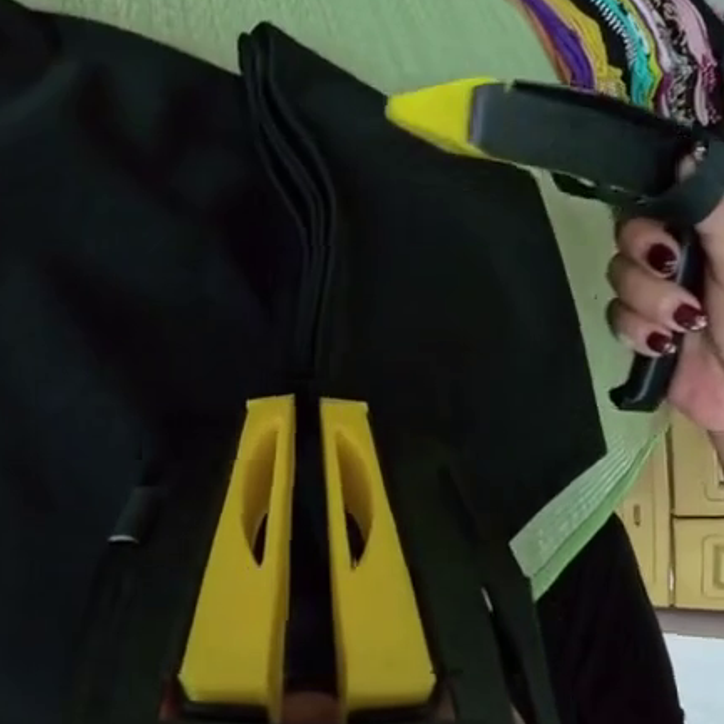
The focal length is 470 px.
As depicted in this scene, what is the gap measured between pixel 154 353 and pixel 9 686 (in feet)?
0.421

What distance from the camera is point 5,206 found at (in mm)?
140

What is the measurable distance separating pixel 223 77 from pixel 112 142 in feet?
0.247

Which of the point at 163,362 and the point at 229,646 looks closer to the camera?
the point at 229,646

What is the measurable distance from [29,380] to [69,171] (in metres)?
0.086

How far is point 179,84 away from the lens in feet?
0.618

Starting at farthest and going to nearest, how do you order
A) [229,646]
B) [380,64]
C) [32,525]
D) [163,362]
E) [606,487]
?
[606,487]
[380,64]
[163,362]
[32,525]
[229,646]

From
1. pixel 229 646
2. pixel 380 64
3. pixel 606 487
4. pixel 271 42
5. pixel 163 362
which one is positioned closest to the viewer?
pixel 229 646

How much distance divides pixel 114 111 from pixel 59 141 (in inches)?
1.07

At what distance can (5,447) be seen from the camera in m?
0.123

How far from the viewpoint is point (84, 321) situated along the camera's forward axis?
0.146 meters

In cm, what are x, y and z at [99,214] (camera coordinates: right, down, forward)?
(-9.9, -5.9, 16.0)

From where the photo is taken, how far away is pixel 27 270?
141 mm

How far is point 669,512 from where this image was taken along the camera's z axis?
4.911 ft

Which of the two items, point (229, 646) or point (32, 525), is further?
point (32, 525)

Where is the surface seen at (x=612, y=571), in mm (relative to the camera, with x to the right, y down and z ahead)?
(279, 216, 441)

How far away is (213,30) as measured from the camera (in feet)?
0.742

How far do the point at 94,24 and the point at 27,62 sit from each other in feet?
0.132

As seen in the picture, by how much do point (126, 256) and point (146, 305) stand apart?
0.020 m

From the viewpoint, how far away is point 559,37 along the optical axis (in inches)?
28.03

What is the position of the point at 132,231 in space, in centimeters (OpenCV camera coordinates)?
(-8.6, -5.2, 16.5)

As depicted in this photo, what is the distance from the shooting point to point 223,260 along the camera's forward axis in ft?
0.625
